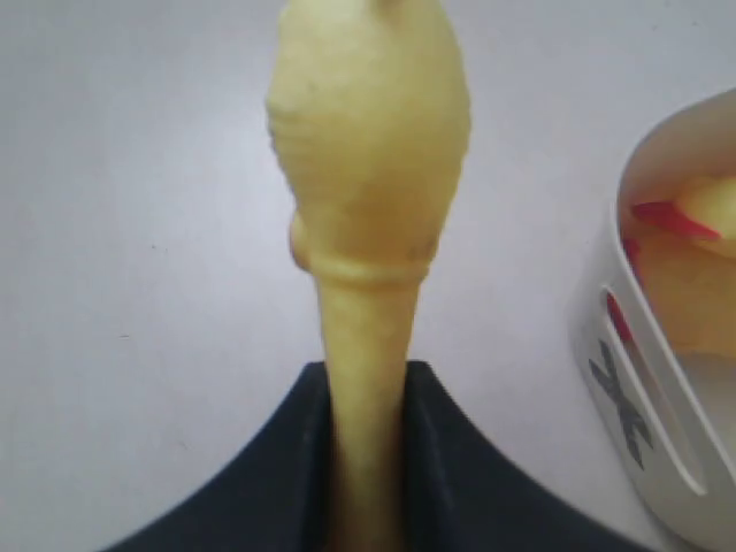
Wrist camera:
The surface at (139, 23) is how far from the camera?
About 498 mm from the camera.
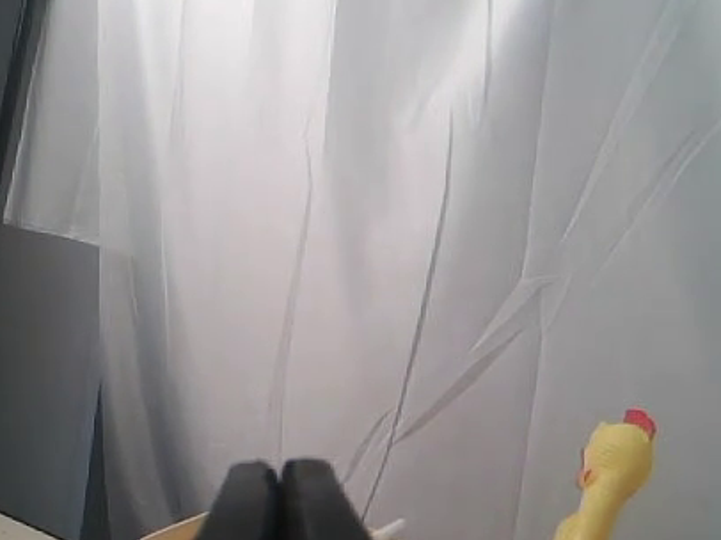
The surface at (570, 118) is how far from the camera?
About 880 mm from the camera.
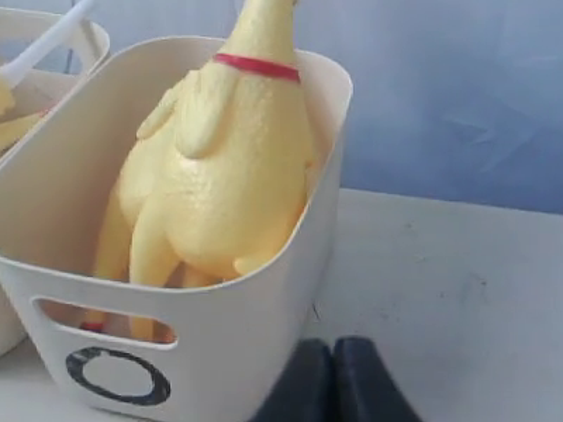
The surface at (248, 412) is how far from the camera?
About 432 mm from the camera.
